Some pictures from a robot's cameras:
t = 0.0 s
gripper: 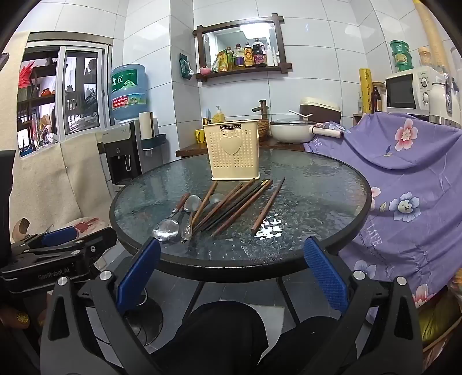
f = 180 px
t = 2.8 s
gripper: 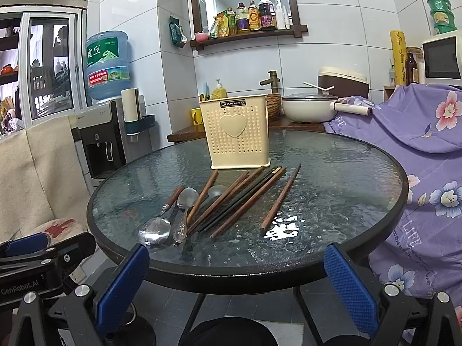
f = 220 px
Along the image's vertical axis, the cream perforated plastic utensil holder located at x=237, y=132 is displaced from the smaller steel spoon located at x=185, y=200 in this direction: up.
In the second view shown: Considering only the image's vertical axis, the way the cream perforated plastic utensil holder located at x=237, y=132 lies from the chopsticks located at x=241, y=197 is up.
